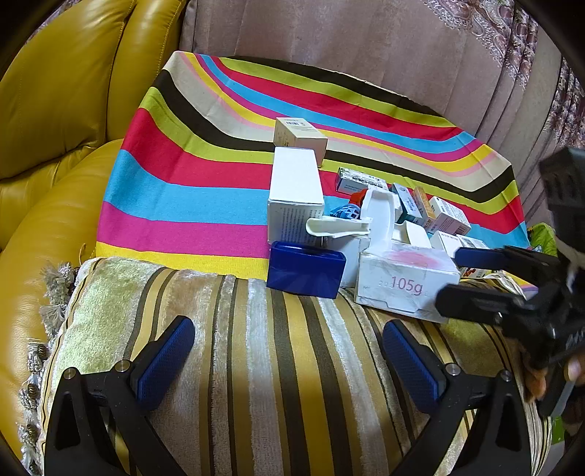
Operator: What's the depth of the blue box at 305,273 in this frame? Answer in centimeters.
Robot: 14.3
Operator: Work out how far the small beige box at 300,137 is from the camera's viewpoint. Answer in centimeters.
Robot: 27.7
Operator: If I'm looking through this camera, how far away is the bright striped cloth at 201,165? Answer in centimeters.
Robot: 27.9
Operator: please estimate depth for the striped cushion at 256,385
Answer in centimeters.
Robot: 8.3
Operator: Estimate how far from the lens the tall white box at 294,183 is. Answer in centimeters.
Robot: 14.9
Operator: need distance the blue box at 305,273 to the tall white box at 294,183
Answer in centimeters.
Robot: 6.1
Operator: Tell me how far into the scene pixel 270,417 sits, measured from the camera. Answer in centimeters.
Robot: 7.3
Operator: At what distance from the camera does pixel 204,324 appear? Answer in centimeters.
Robot: 10.4
